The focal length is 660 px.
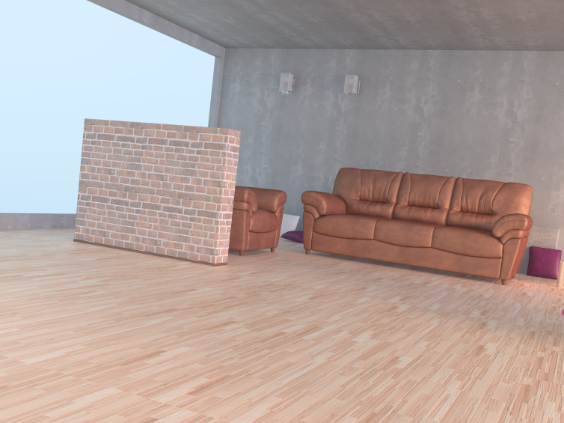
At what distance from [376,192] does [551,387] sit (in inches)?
186

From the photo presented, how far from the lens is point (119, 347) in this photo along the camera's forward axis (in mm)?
2448

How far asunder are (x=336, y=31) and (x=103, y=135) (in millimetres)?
3284

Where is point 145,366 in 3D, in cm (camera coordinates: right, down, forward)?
(-47, 53, 225)

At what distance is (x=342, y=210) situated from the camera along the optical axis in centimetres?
721

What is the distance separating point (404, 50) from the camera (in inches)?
324

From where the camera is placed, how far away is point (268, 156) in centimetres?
895

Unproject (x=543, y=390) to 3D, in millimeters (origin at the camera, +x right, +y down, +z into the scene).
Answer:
(1003, 688, 2575)

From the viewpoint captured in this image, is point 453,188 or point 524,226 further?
point 453,188

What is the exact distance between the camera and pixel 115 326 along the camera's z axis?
277cm

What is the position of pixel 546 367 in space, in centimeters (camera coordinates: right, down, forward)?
(117, 69, 296)

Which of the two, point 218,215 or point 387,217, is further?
point 387,217

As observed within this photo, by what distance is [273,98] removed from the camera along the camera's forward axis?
893 cm

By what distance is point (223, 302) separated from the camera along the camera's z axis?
11.8 feet

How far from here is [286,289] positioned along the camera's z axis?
4.35 metres

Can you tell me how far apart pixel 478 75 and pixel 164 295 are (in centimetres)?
554

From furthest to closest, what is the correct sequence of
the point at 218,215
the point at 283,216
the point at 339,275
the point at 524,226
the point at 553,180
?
the point at 283,216 → the point at 553,180 → the point at 524,226 → the point at 339,275 → the point at 218,215

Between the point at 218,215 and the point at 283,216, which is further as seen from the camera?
the point at 283,216

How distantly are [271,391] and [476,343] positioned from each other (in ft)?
5.07

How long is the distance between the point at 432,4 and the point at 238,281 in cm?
341

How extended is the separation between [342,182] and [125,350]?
525 centimetres

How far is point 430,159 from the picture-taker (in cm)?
808

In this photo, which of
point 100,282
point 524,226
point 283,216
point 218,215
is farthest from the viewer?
point 283,216
